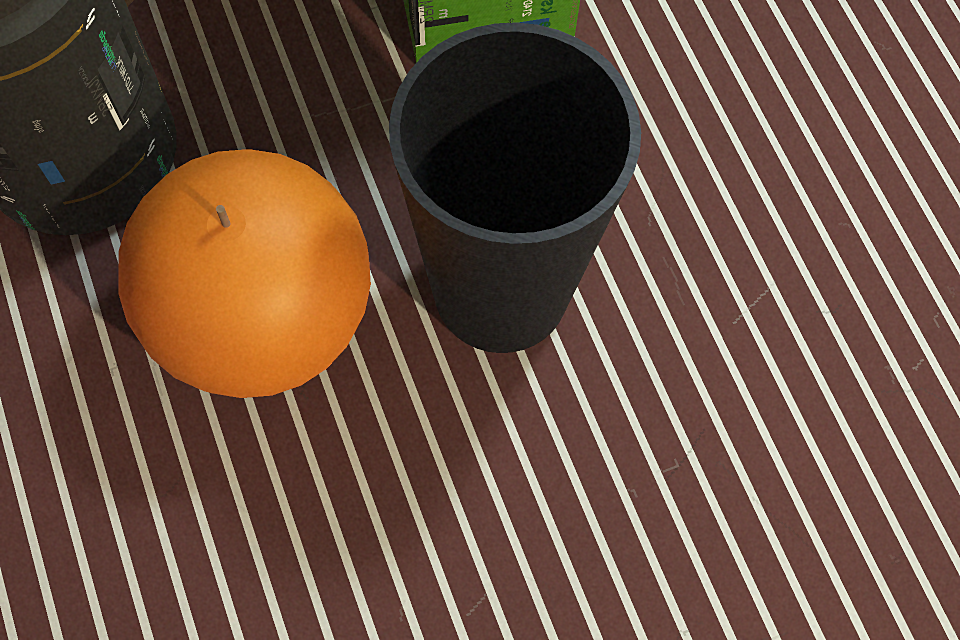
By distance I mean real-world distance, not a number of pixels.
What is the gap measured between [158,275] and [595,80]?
0.14m

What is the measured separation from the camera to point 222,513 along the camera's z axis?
1.351 feet

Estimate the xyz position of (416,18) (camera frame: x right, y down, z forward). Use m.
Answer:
(-0.023, -0.110, 0.447)

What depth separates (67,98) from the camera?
0.37 m

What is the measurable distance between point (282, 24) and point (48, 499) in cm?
20.1

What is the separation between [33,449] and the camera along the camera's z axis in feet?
1.37

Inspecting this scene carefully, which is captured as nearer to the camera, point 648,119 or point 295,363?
point 295,363

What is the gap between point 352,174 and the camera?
45.9 cm

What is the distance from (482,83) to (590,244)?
0.197ft

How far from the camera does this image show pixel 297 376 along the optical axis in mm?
389

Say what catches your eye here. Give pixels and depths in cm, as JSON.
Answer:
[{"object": "cup", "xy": [511, 169], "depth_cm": 41.0}]

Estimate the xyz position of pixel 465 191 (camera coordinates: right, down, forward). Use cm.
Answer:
(-0.5, -4.3, 41.5)

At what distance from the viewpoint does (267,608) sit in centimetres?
40.1

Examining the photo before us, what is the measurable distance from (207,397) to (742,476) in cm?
18.6

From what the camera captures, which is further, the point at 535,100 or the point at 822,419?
the point at 822,419

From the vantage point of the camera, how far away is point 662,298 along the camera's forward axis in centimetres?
44.3

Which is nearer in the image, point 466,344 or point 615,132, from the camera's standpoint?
point 615,132

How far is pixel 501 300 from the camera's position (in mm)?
374
